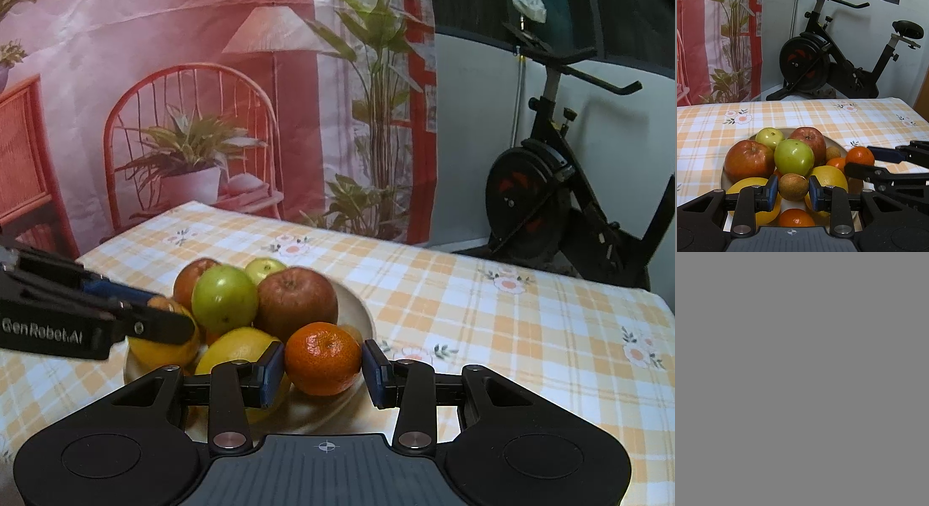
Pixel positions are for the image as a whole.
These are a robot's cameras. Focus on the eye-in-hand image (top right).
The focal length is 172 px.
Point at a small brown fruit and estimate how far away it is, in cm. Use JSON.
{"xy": [793, 187], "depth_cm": 13.9}
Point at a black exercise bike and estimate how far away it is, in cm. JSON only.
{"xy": [832, 63], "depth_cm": 115.2}
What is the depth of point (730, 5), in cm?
55.1
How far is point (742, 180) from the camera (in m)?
0.180
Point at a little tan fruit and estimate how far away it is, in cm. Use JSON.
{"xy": [833, 153], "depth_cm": 25.8}
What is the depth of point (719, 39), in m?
0.602
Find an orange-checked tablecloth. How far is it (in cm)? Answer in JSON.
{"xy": [681, 143], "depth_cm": 28.7}
